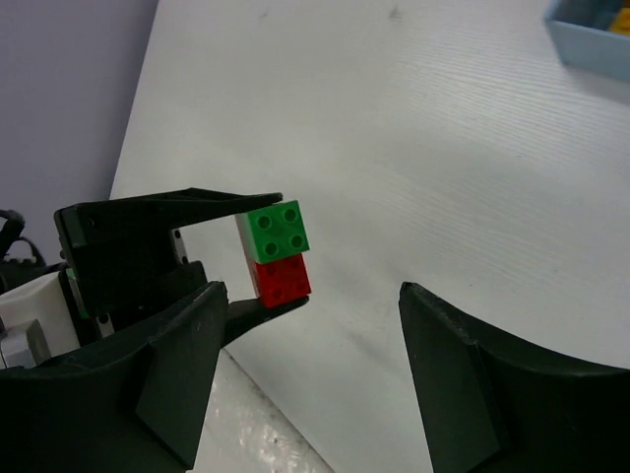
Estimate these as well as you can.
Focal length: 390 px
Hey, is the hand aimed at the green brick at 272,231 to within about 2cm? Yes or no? no
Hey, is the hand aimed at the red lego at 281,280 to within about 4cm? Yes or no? no
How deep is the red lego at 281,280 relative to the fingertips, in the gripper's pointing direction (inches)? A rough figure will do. approximately 2in
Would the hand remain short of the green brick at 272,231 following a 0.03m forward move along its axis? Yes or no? yes
